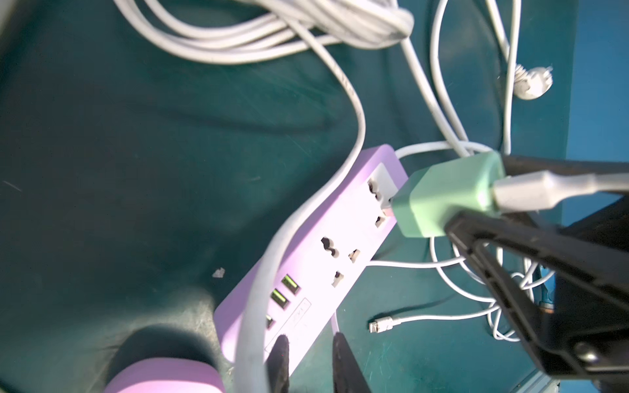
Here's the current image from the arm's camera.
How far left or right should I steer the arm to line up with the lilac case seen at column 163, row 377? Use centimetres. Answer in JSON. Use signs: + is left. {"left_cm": 7.3}
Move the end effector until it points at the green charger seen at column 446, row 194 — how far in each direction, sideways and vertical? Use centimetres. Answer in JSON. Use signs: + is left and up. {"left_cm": -6.5, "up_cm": 4.9}
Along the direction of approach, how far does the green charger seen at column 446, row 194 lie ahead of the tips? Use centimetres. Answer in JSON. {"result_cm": 3.5}
